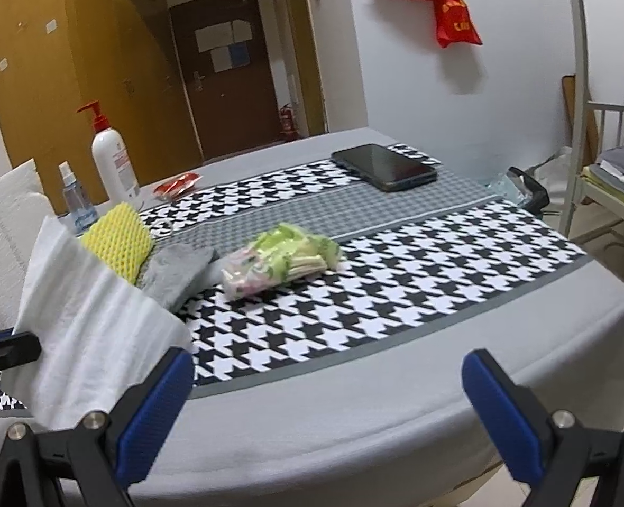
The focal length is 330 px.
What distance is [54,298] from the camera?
151 mm

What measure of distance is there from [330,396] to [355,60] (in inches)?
57.15

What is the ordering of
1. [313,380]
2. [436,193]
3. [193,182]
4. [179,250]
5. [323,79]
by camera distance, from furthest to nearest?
[323,79] > [193,182] > [436,193] > [179,250] > [313,380]

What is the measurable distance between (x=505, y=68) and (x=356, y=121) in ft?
2.908

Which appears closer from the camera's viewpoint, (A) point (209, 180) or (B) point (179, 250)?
(B) point (179, 250)

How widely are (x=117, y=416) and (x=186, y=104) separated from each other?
13.234 ft

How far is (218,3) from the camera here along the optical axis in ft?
9.311

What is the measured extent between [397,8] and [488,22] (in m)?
0.522

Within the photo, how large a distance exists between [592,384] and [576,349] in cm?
7.0

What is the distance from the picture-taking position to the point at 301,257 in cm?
24.0

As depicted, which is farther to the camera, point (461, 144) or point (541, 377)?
point (461, 144)

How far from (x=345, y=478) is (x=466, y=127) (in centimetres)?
168.9

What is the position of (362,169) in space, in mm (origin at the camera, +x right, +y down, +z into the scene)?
(63, -106, 399)

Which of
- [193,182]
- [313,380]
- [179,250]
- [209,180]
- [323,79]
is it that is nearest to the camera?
[313,380]

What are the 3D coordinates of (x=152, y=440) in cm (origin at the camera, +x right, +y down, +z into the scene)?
(-4.7, 5.4, 7.4)

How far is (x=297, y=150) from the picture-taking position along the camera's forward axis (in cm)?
56.7

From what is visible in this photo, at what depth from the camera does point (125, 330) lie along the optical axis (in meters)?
0.161

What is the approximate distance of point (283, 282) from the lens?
23.7 centimetres

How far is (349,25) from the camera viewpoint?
117.5 cm

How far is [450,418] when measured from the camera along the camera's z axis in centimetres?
13.6

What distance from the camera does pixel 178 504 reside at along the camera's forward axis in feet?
0.408

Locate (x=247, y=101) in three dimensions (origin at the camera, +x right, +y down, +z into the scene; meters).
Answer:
(-0.791, -1.835, 3.562)

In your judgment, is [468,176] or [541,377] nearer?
[541,377]
